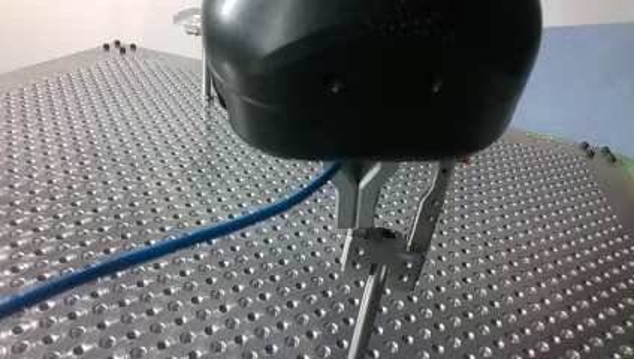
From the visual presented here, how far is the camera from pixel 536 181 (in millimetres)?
541

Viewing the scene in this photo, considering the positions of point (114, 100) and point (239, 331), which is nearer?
point (239, 331)

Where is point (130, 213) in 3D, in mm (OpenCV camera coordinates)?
(-157, 16, 375)

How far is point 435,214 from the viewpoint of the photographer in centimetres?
16.9

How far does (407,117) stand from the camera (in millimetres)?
83

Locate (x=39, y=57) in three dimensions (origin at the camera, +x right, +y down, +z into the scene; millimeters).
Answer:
(-885, -426, 1426)

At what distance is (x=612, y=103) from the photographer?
2.692 ft

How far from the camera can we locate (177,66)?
0.728 m

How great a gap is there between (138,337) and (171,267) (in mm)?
64

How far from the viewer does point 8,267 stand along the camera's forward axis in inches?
11.97

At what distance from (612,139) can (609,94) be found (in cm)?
11.2

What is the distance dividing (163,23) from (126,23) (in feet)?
0.394

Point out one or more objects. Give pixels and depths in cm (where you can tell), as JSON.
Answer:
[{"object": "thin post", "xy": [367, 317], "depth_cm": 20.1}, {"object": "blue cable", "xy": [163, 247]}, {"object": "clip", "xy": [383, 259], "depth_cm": 17.7}]

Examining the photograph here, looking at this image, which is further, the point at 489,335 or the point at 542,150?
the point at 542,150

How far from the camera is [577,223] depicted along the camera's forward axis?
0.465m

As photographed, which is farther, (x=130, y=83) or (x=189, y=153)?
(x=130, y=83)

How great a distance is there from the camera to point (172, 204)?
39.3cm

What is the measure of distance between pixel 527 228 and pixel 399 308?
192 millimetres
